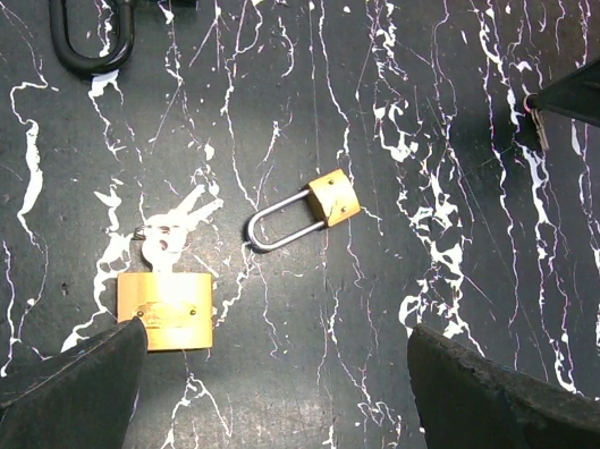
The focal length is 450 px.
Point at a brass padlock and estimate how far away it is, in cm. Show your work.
Location: (171, 301)
Opposite edges: (117, 311), (211, 311)
Size in pixels = 211 - 117 = 94 px
Real size ≈ 4.7 cm
Depth = focal length · real size / size in pixels = 450 · 4.7 / 94 = 22.5 cm
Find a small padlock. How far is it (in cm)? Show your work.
Location: (330, 195)
Opposite edges: (292, 196), (310, 232)
Size in pixels = √((310 - 292)² + (232 - 196)²) = 40 px
Real size ≈ 2.4 cm
Depth = focal length · real size / size in pixels = 450 · 2.4 / 40 = 27.0 cm
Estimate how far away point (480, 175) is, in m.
0.329
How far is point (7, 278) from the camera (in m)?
0.214
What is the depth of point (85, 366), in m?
0.105
